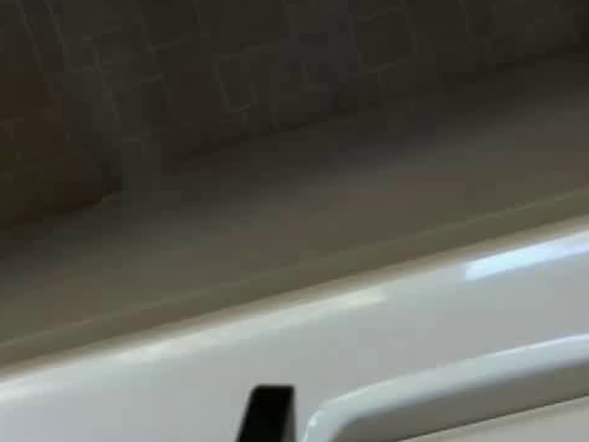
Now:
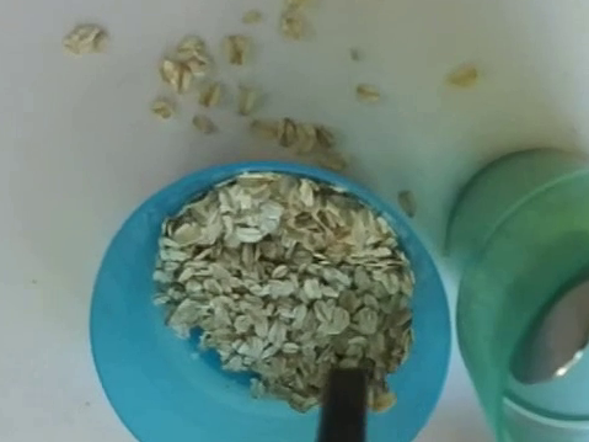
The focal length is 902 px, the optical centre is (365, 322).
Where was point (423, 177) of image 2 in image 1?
out of view
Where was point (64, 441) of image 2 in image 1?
out of view
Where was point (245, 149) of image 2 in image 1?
out of view
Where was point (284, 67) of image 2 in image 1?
out of view
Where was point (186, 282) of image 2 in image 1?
out of view
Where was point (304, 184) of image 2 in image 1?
out of view
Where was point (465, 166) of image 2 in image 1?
out of view
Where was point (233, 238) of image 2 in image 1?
out of view
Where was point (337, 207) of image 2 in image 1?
out of view
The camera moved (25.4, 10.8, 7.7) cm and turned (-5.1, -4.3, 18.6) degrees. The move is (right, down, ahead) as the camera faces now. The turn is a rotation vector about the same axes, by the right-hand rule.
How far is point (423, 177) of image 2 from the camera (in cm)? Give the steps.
In image 1: out of view, so can't triangulate
Depth ≈ 33.0 cm
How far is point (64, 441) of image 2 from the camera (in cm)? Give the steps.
In image 1: out of view, so can't triangulate
Depth ≈ 36.8 cm
